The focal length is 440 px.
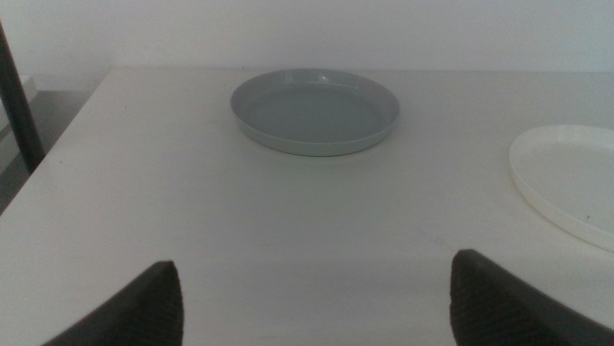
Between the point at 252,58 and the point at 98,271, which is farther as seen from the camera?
the point at 252,58

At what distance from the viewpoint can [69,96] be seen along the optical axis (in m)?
0.636

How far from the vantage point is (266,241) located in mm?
340

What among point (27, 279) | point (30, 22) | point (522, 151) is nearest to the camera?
point (27, 279)

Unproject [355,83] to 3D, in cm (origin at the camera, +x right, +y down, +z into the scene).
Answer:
(6.2, -11.4, 56.7)

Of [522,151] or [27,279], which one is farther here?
[522,151]

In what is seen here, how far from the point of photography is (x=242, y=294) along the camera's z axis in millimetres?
296

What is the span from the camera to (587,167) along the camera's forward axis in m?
0.441

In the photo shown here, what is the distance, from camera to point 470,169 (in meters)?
0.435

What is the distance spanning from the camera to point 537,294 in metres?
0.089

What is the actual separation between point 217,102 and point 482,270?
475 millimetres

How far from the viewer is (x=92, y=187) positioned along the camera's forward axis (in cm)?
38.6

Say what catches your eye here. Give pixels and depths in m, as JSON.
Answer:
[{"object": "dark upright pole", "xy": [13, 85], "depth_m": 0.382}, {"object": "grey-blue bowl", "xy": [315, 109], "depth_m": 0.528}]

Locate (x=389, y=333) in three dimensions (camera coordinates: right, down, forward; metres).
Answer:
(0.051, 0.099, 0.275)

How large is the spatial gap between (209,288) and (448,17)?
492 mm

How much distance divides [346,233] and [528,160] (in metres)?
0.222

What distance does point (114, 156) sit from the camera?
0.427 meters

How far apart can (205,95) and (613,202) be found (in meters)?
0.447
